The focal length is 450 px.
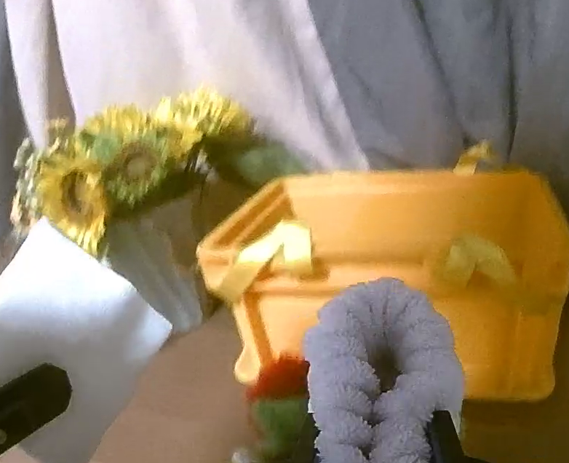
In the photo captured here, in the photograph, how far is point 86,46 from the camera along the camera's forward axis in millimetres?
547

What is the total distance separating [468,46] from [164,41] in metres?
0.368

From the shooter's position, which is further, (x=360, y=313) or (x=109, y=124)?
(x=109, y=124)

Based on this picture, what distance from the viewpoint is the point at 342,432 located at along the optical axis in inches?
3.75

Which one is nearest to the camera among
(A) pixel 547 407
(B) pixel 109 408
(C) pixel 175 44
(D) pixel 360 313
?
(D) pixel 360 313

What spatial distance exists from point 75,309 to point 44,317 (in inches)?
0.51

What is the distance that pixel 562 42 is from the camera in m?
0.322

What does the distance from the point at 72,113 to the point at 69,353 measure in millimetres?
641

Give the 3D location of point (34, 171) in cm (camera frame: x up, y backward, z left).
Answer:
(7.2, -41.8, 26.5)

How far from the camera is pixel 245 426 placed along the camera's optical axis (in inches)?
14.21

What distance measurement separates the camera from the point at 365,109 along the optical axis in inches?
21.46

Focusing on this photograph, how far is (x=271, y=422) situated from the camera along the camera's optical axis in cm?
29.2

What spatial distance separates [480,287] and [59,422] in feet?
0.865

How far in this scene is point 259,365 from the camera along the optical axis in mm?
391

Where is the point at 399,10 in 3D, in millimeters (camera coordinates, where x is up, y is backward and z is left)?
(223, -398, -102)

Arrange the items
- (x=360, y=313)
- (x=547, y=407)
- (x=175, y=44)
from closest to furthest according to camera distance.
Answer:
(x=360, y=313), (x=547, y=407), (x=175, y=44)

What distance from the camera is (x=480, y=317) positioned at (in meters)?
0.299

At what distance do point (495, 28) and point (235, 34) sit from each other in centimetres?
27.9

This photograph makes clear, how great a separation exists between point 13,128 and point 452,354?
0.868 metres

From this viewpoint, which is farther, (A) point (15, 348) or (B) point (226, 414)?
(B) point (226, 414)

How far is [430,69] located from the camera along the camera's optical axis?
1.389 feet

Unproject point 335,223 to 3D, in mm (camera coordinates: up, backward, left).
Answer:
(8, -494, -56)

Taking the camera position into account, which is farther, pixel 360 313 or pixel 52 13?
pixel 52 13
